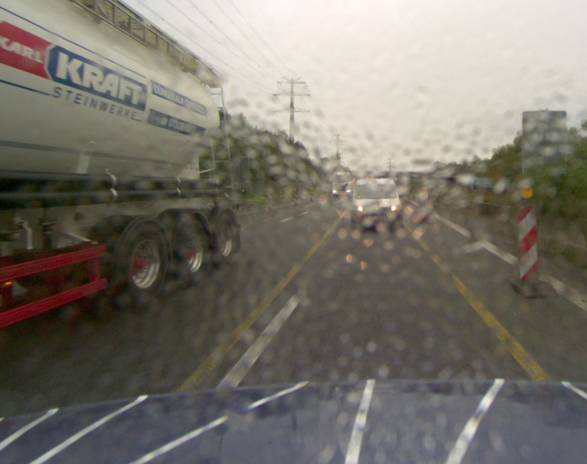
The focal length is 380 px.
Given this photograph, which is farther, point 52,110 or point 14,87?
point 52,110

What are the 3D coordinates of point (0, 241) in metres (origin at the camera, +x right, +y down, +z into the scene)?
(-2.91, 0.05, 4.68)

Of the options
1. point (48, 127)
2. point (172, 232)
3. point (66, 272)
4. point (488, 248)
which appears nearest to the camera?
point (48, 127)

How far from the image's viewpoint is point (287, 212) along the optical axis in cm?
2498

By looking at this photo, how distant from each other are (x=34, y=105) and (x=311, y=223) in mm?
13810

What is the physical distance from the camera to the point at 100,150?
14.8ft

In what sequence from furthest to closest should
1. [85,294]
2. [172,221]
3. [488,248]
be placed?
1. [488,248]
2. [172,221]
3. [85,294]

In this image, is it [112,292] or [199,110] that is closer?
[112,292]

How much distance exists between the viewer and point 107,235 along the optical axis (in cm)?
508

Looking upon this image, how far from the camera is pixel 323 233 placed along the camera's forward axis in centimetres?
1368

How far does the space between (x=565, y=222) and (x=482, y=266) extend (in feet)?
6.07

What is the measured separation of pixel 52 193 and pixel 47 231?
496 mm

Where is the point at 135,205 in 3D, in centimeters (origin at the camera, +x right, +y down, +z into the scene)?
(-183, -36, 515)

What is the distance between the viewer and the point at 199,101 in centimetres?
676

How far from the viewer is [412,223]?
50.2 ft

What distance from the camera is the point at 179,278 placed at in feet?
19.9

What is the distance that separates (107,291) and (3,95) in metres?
2.14

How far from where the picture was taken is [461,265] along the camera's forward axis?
7196 millimetres

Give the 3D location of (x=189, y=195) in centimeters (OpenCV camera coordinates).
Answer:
(-150, -58, 630)

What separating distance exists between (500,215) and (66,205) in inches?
420

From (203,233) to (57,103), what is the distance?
128 inches

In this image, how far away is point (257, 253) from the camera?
403 inches

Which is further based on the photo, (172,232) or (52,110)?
(172,232)
